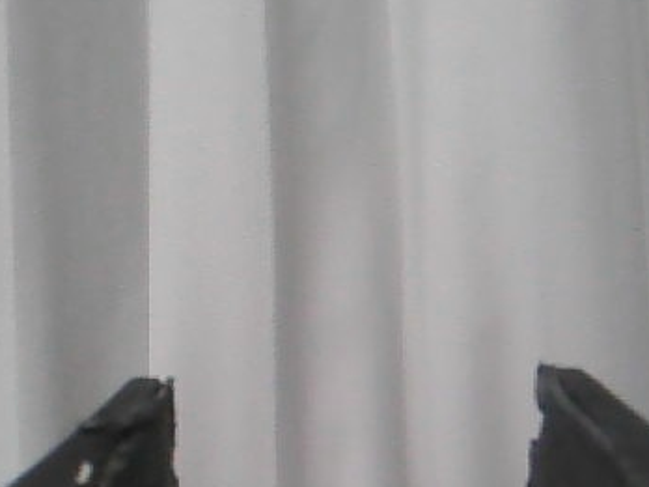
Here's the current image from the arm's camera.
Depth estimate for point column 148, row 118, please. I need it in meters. about 0.647 m
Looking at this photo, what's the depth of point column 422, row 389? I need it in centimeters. about 67.8 cm
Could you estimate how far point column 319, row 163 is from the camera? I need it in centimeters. about 66.0 cm
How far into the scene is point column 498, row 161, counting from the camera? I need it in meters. about 0.639 m
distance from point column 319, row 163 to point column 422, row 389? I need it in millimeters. about 182 mm
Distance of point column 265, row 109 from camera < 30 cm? no
